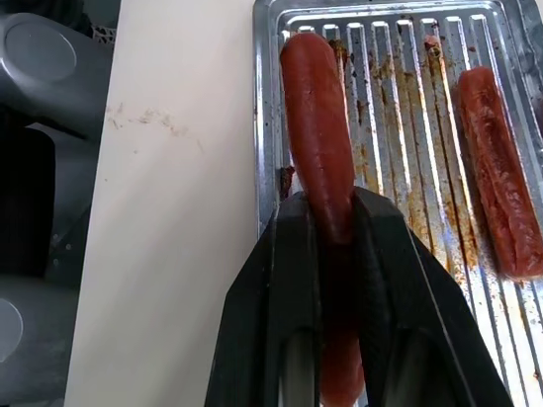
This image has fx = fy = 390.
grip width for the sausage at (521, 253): 2 centimeters
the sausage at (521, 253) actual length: 9 centimeters
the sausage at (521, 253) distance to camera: 15 centimeters
